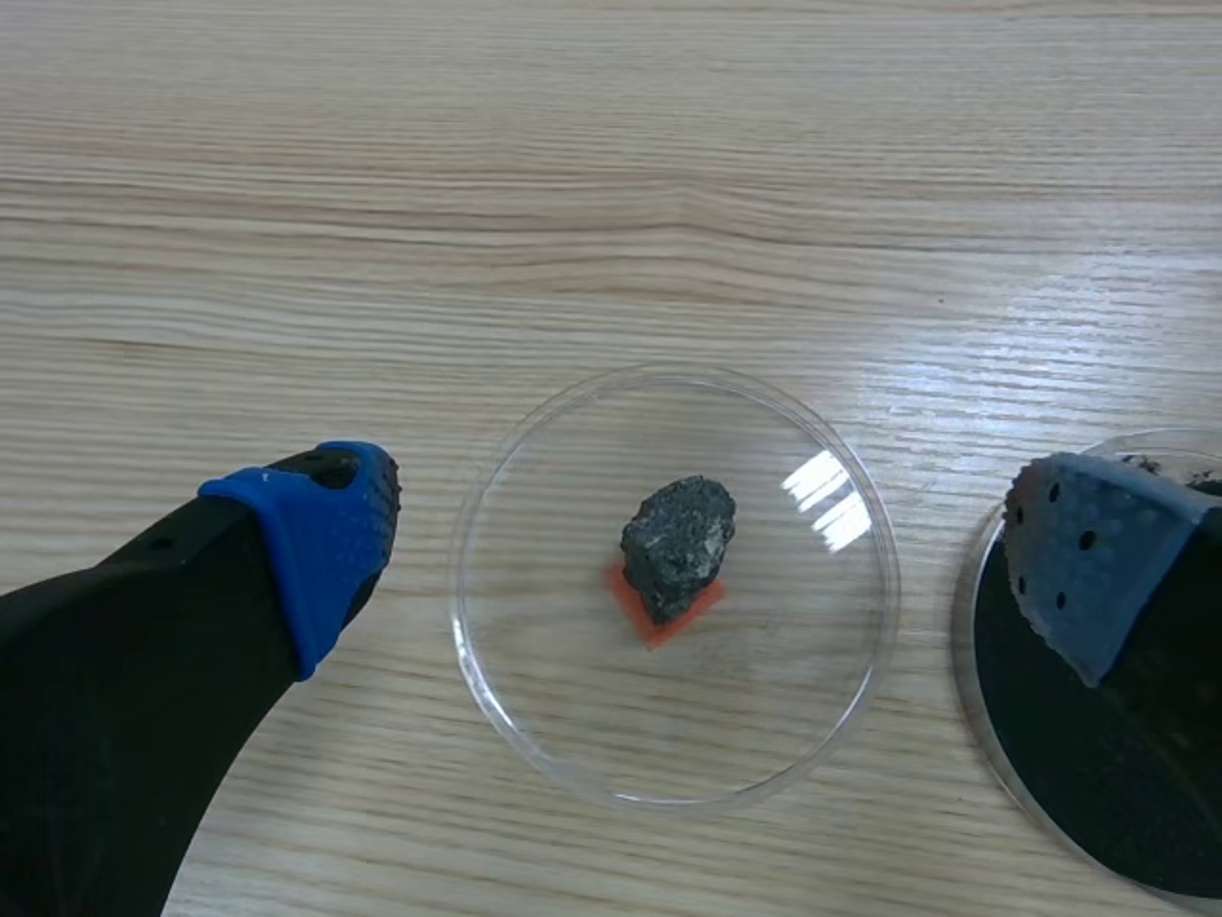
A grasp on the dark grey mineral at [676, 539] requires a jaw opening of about 2.7 cm.
